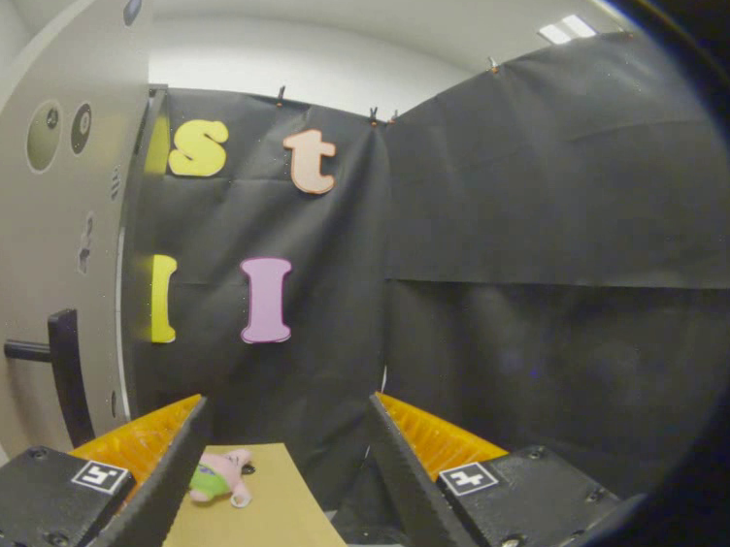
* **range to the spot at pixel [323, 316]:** 42.3 inches.
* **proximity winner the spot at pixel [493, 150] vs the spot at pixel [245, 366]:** The spot at pixel [493, 150].
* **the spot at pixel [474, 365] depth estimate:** 33.8 inches.
